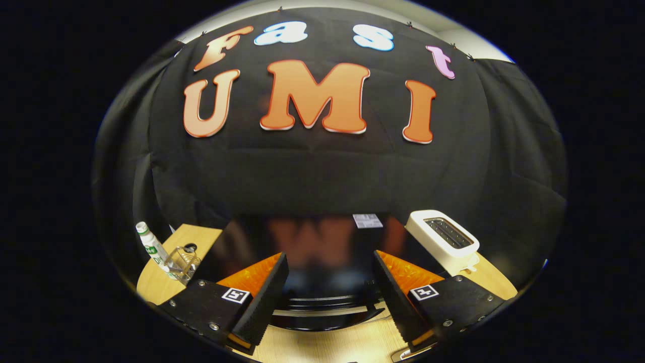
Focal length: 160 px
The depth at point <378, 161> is 534 millimeters.
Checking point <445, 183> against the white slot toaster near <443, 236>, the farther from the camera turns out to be point <445, 183>.
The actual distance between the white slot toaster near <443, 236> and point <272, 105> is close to 597 millimeters.
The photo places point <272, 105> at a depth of 431 millimeters.
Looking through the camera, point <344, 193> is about 562 millimeters away.
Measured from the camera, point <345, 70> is 409 millimeters away.
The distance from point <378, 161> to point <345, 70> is 382 millimeters.
